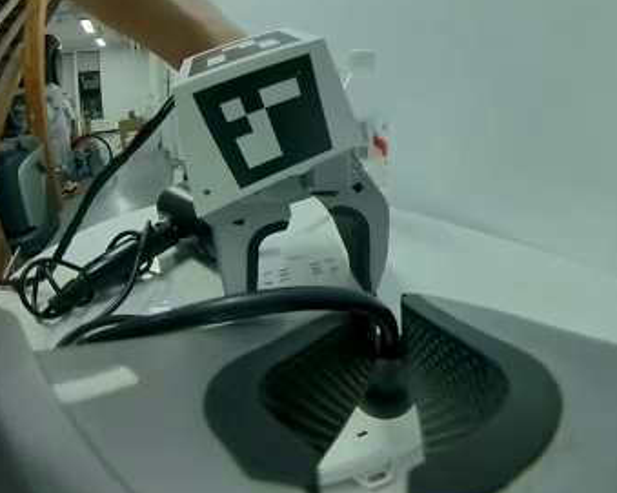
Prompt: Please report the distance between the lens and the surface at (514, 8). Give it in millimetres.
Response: about 165mm

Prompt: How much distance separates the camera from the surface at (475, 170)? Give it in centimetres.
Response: about 30.0cm

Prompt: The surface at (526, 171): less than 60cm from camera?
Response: yes

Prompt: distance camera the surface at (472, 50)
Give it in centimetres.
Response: about 23.1cm

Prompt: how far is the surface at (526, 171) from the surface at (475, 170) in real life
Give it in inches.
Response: about 2.7in

